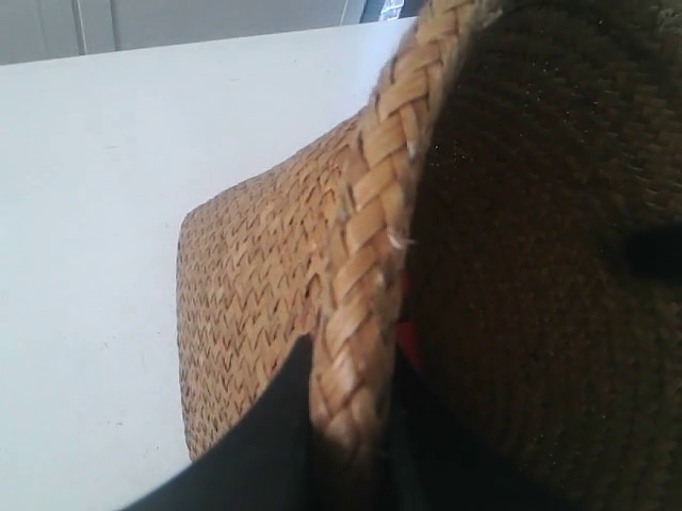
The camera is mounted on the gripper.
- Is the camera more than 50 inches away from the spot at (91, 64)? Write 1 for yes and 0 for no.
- 0
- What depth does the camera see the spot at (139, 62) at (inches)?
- 25.7 inches from the camera.
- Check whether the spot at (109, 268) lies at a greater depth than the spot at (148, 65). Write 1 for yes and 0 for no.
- 0
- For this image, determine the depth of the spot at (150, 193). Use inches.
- 20.3 inches.
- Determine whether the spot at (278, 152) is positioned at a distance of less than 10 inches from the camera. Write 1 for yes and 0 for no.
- 0
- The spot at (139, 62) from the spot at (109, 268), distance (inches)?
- ~12.5 inches
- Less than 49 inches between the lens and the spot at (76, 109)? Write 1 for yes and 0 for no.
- 1
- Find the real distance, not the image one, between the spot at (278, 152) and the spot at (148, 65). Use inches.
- Roughly 8.2 inches in a straight line.
